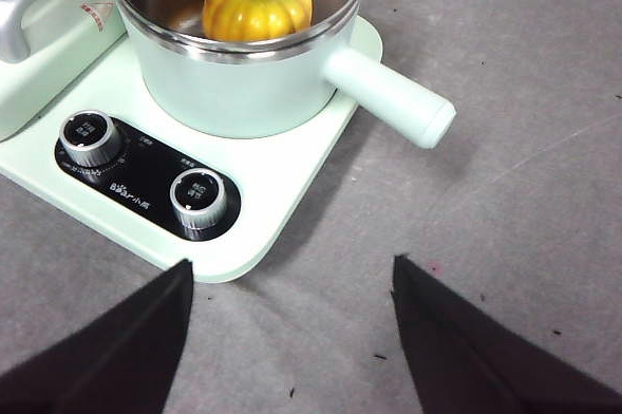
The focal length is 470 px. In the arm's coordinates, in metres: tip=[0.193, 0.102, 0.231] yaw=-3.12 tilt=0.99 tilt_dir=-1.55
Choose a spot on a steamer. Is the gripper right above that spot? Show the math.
Steamer: at (243, 87)
Where the gripper would land: (291, 407)
Offset right in the picture ~ -0.030 m
Offset up in the picture ~ 0.153 m
Picture right, in the arm's axes = (cos(yaw), sin(yaw)) = (cos(-3.12), sin(-3.12)) = (-1.000, -0.022)
Picture up, in the arm's axes = (-sin(yaw), cos(yaw)) = (0.022, -1.000)
Move = offset right * picture right + offset up * picture up = -0.030 * (-1.000, -0.022) + 0.153 * (0.022, -1.000) = (0.033, -0.152) m
Target = tip + move = (0.193, 0.102) + (0.033, -0.152) = (0.226, -0.050) m
Distance to move = sqrt(0.033**2 + (-0.152)**2) = 0.156 m
Lined up (within 0.02 m)? 0.156 >= 0.02, so no
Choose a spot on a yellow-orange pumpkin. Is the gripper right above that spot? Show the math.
Yellow-orange pumpkin: at (259, 5)
Where the gripper would land: (291, 407)
Offset right in the picture ~ -0.024 m
Offset up in the picture ~ 0.232 m
Picture right, in the arm's axes = (cos(yaw), sin(yaw)) = (cos(-3.12), sin(-3.12)) = (-1.000, -0.022)
Picture up, in the arm's axes = (-sin(yaw), cos(yaw)) = (0.022, -1.000)
Move = offset right * picture right + offset up * picture up = -0.024 * (-1.000, -0.022) + 0.232 * (0.022, -1.000) = (0.029, -0.231) m
Target = tip + move = (0.193, 0.102) + (0.029, -0.231) = (0.222, -0.129) m
Distance to move = sqrt(0.029**2 + (-0.231)**2) = 0.233 m
Lined up (within 0.02 m)? 0.233 >= 0.02, so no
